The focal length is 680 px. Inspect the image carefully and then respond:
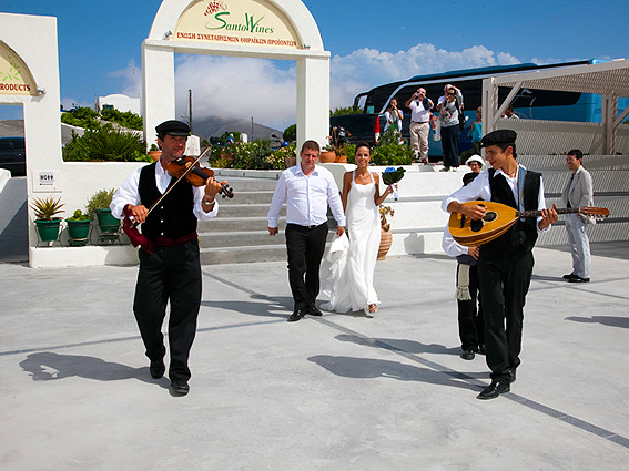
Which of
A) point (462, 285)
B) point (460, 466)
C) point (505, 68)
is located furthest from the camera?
point (505, 68)

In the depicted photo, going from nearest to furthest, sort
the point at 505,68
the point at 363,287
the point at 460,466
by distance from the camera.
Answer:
the point at 460,466, the point at 363,287, the point at 505,68

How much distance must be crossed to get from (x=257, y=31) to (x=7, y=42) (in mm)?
4792

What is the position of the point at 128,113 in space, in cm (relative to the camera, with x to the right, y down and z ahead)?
(-738, -484, 2699)

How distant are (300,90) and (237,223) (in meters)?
4.10

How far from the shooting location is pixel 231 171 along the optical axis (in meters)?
17.4

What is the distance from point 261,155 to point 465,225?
1283 centimetres

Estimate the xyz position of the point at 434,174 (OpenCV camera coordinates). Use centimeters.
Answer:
(233, -119, 1314)

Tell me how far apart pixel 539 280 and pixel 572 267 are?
110 cm

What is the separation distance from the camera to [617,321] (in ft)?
23.5

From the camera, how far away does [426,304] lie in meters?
8.08

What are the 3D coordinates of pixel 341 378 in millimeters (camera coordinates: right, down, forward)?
(205, 1098, 5196)

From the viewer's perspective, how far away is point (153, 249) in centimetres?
491

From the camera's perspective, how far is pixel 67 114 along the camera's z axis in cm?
3037

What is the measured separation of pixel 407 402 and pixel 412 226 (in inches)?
331

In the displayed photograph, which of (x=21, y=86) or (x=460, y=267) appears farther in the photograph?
(x=21, y=86)

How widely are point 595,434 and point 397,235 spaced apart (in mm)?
8541

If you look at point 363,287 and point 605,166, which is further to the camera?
point 605,166

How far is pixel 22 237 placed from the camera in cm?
1371

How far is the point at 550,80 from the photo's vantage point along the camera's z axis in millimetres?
13817

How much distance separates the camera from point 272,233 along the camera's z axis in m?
7.36

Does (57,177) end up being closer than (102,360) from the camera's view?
No

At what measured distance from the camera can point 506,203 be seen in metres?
4.71
